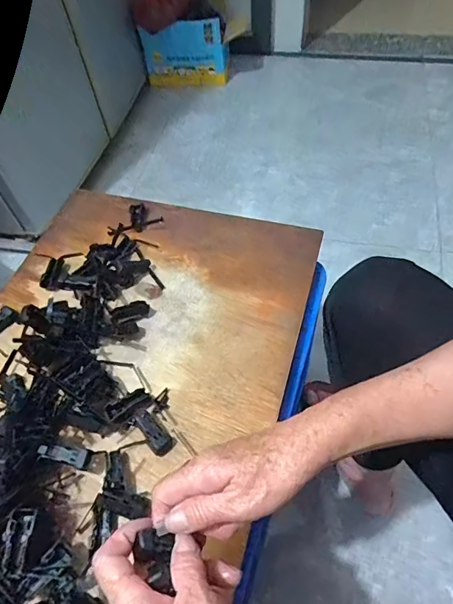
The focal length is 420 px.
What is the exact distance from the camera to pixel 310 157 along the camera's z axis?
46.31 inches

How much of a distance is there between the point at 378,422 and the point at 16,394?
0.35m

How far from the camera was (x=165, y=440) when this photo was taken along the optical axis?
1.386ft

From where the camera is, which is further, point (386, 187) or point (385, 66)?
point (385, 66)

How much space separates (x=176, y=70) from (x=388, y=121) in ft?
2.27

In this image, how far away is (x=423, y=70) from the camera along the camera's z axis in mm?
1380

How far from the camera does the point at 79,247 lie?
0.60m

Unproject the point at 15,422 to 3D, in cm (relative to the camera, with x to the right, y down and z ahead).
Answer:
(-20.9, 11.9, 41.1)

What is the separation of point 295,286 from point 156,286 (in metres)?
0.18

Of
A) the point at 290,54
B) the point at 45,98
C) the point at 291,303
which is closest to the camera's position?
the point at 291,303

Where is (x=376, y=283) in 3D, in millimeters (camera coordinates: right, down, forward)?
(141, -17, 394)

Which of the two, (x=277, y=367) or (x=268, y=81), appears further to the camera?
(x=268, y=81)

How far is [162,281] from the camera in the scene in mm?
558

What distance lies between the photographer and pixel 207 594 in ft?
0.82

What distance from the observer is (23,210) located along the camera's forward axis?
94.9cm

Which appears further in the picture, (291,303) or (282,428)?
(291,303)

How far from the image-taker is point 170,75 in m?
1.38

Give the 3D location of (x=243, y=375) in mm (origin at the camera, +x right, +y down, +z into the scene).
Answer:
(19, 84, 471)

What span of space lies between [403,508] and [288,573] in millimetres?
203

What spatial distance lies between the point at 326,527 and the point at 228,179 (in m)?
0.85

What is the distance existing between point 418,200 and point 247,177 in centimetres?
44.5

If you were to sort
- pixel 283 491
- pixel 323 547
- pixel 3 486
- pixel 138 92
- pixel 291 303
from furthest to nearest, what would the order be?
pixel 138 92 → pixel 323 547 → pixel 291 303 → pixel 3 486 → pixel 283 491

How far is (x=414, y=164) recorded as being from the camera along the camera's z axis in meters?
1.11
